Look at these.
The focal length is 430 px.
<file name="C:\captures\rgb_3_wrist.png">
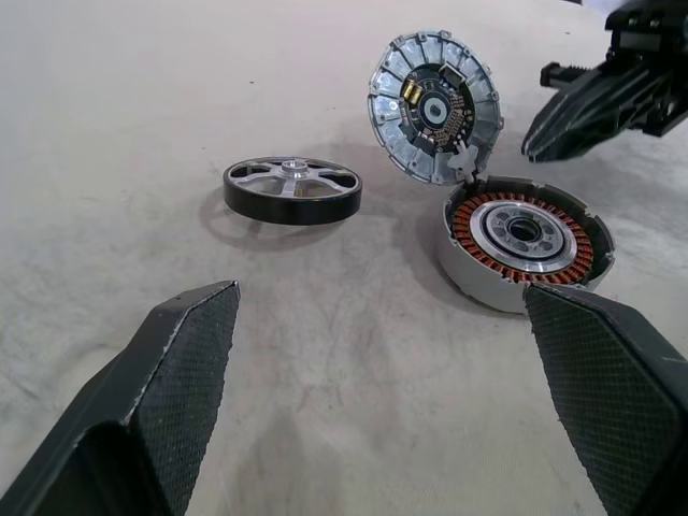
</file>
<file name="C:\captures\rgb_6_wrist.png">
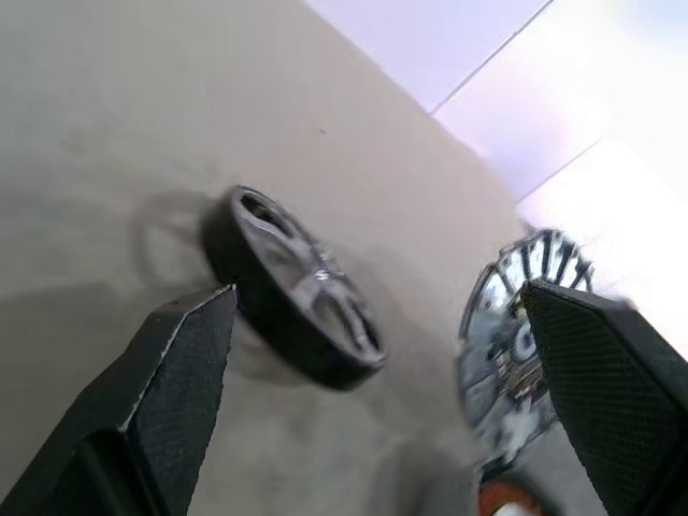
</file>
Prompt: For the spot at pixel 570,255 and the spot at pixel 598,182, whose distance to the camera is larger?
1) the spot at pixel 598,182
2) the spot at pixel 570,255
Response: 1) the spot at pixel 598,182

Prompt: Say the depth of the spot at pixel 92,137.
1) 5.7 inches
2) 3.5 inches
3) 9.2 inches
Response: 1) 5.7 inches

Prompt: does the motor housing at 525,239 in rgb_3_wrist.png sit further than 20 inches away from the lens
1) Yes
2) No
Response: 2) No

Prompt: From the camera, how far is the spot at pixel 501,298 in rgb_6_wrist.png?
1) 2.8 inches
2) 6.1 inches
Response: 2) 6.1 inches

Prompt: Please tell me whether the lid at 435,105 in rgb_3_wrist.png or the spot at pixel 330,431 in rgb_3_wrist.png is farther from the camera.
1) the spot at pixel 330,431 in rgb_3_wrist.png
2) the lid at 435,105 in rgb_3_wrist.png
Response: 2) the lid at 435,105 in rgb_3_wrist.png

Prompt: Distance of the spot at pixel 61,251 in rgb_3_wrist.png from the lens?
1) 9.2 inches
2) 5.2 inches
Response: 1) 9.2 inches

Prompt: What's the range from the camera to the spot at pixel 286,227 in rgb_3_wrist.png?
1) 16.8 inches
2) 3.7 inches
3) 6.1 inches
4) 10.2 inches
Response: 4) 10.2 inches

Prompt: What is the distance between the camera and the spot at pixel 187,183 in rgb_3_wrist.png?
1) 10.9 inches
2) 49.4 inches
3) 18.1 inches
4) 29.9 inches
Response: 1) 10.9 inches

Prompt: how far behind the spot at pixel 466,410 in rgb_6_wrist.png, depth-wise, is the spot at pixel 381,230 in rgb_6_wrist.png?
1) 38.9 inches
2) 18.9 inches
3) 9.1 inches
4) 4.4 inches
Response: 4) 4.4 inches

